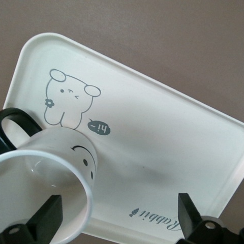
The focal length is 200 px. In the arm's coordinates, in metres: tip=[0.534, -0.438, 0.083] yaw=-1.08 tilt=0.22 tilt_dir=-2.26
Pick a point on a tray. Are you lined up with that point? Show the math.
Tray: at (183, 137)
Spot straight below the gripper: (119, 153)
Gap right in the image: about 0.082 m
Gap up in the image: about 0.018 m
Image right, in the arm's axes = (cos(yaw), sin(yaw)) = (cos(-1.08), sin(-1.08)) = (0.471, -0.882)
Image up, in the arm's axes = (-sin(yaw), cos(yaw)) = (0.882, 0.471)
Move = gap right * image right + gap up * image up = 0.082 * (0.471, -0.882) + 0.018 * (0.882, 0.471) = (0.054, -0.064) m
New position = tip + move = (0.534, -0.438) + (0.054, -0.064) = (0.588, -0.502) m
Distance to move = sqrt(0.054^2 + (-0.064)^2) = 0.084 m
Lined up (within 0.02 m)? 0.084 >= 0.02, so no
